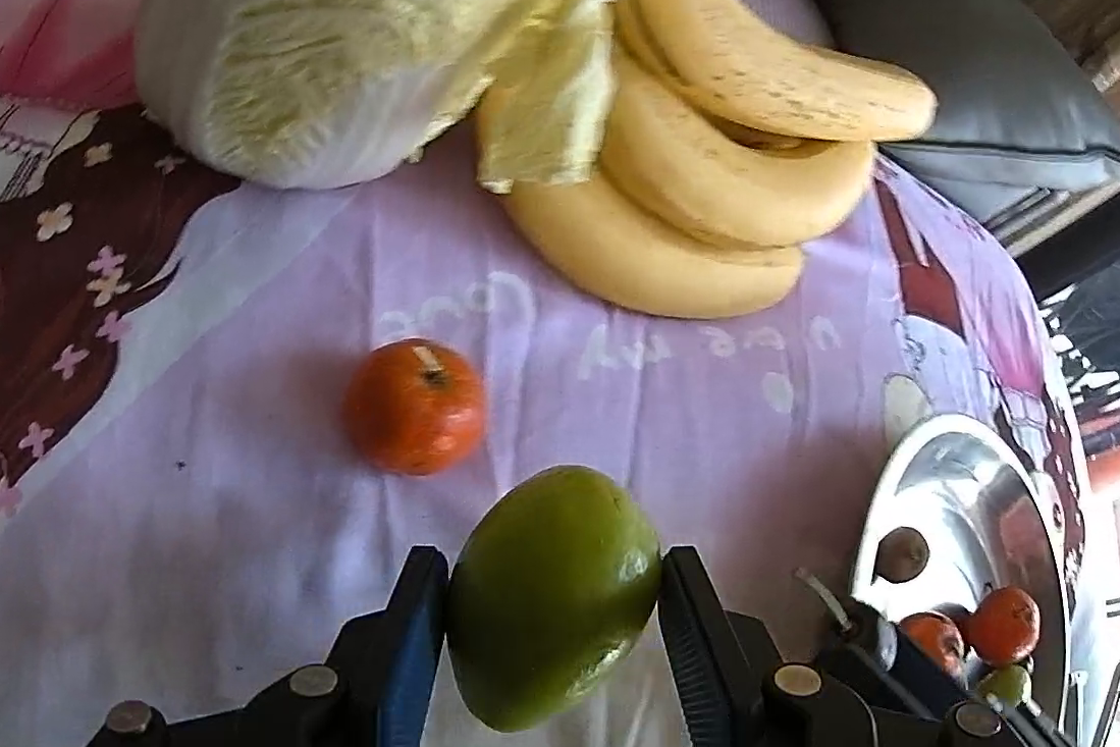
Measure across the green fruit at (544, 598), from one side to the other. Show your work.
True size: about 3.7 cm
Opposite edges: (473, 531), (614, 664)
Size in the image = sqrt((614 - 473)^2 + (664 - 531)^2) = 194 px
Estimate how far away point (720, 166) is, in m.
0.19
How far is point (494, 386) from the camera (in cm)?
19.4
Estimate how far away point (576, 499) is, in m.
0.12
